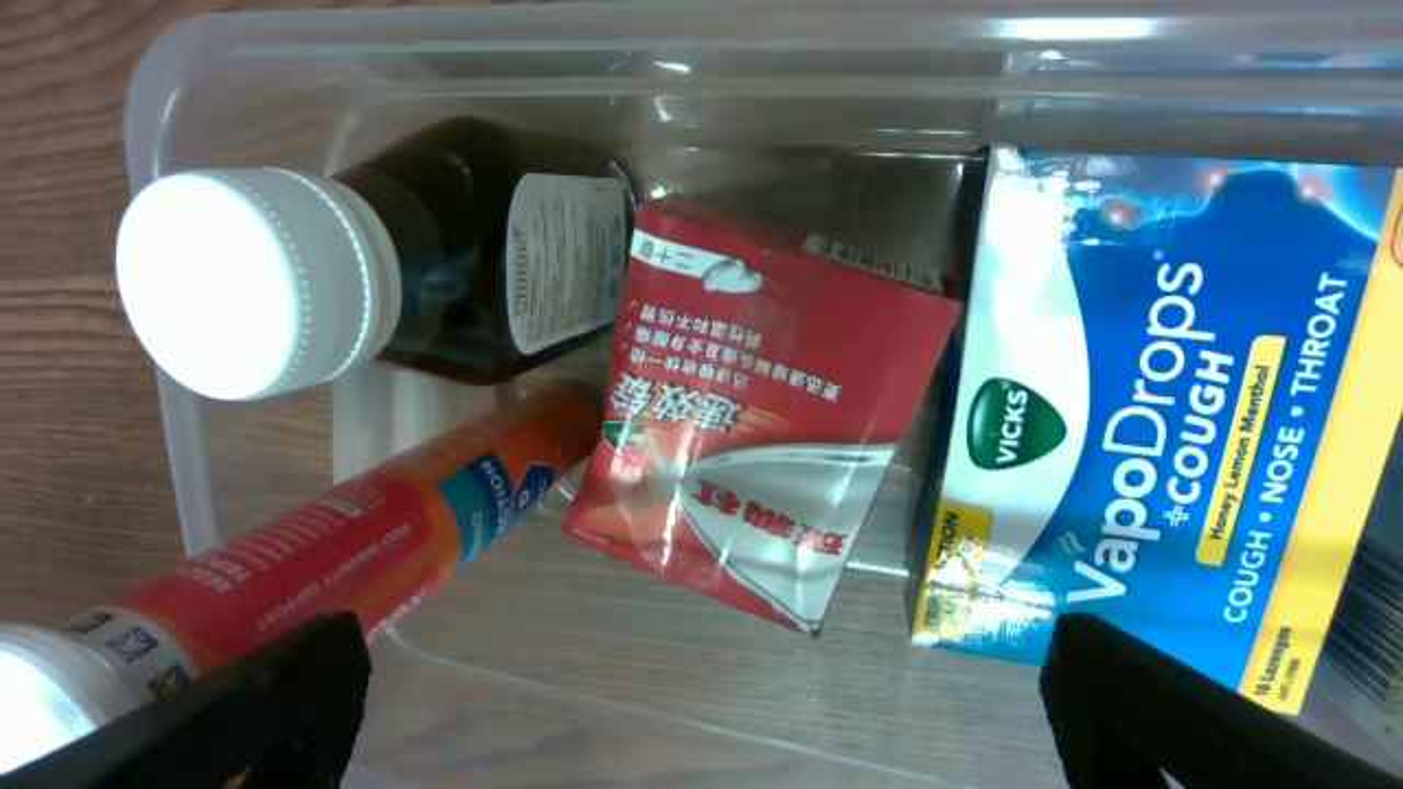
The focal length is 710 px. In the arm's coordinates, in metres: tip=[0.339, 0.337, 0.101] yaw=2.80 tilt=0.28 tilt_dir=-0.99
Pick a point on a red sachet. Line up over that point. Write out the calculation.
Red sachet: at (755, 439)
Where the gripper would land: (763, 473)
Gap right in the picture ~ -0.002 m
Gap up in the picture ~ 0.008 m
Picture right, in the arm's axes = (cos(yaw), sin(yaw)) = (cos(2.80), sin(2.80)) = (-0.942, 0.335)
Picture up, in the arm's axes = (-sin(yaw), cos(yaw)) = (-0.335, -0.942)
Move = gap right * picture right + gap up * picture up = -0.002 * (-0.942, 0.335) + 0.008 * (-0.335, -0.942) = (-0.001, -0.008) m
New position = tip + move = (0.339, 0.337) + (-0.001, -0.008) = (0.338, 0.329) m
Length of the move = sqrt((-0.001)**2 + (-0.008)**2) = 0.008 m
Lined up before the move (within 0.02 m)? 0.008 < 0.02, so yes
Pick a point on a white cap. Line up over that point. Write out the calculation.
White cap: at (242, 286)
Where the gripper would land: (763, 473)
Gap right in the picture ~ -0.055 m
Gap up in the picture ~ 0.047 m
Picture right, in the arm's axes = (cos(yaw), sin(yaw)) = (cos(2.80), sin(2.80)) = (-0.942, 0.335)
Picture up, in the arm's axes = (-sin(yaw), cos(yaw)) = (-0.335, -0.942)
Move = gap right * picture right + gap up * picture up = -0.055 * (-0.942, 0.335) + 0.047 * (-0.335, -0.942) = (0.036, -0.063) m
New position = tip + move = (0.339, 0.337) + (0.036, -0.063) = (0.375, 0.274) m
Length of the move = sqrt(0.036**2 + (-0.063)**2) = 0.073 m
Lined up before the move (within 0.02 m)? 0.073 >= 0.02, so no
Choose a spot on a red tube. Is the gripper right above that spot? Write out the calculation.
Red tube: at (329, 557)
Where the gripper would land: (763, 473)
Gap right in the picture ~ -0.063 m
Gap up in the picture ~ 0.001 m
Picture right, in the arm's axes = (cos(yaw), sin(yaw)) = (cos(2.80), sin(2.80)) = (-0.942, 0.335)
Picture up, in the arm's axes = (-sin(yaw), cos(yaw)) = (-0.335, -0.942)
Move = gap right * picture right + gap up * picture up = -0.063 * (-0.942, 0.335) + 0.001 * (-0.335, -0.942) = (0.059, -0.022) m
New position = tip + move = (0.339, 0.337) + (0.059, -0.022) = (0.398, 0.315) m
Length of the move = sqrt(0.059**2 + (-0.022)**2) = 0.063 m
Lined up (within 0.02 m)? 0.063 >= 0.02, so no
